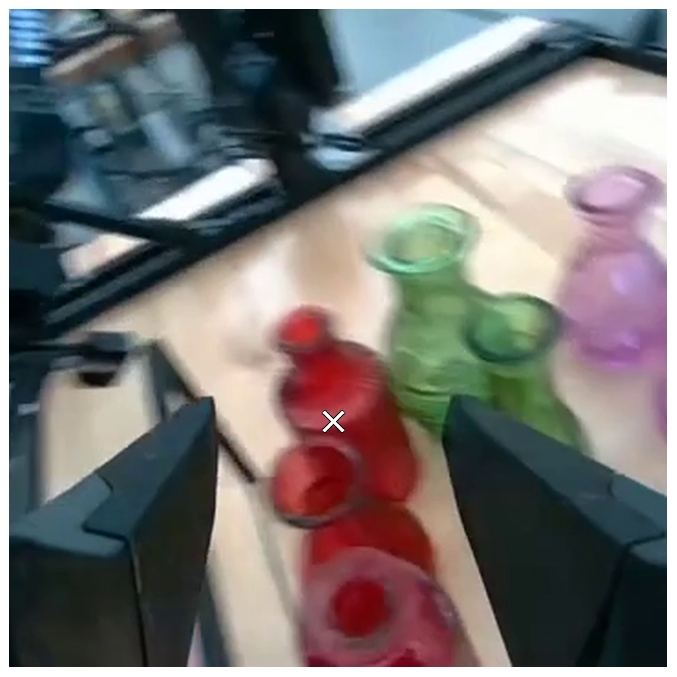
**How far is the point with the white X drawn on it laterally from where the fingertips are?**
0.8 inches right

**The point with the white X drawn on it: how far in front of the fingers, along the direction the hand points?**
6.3 inches

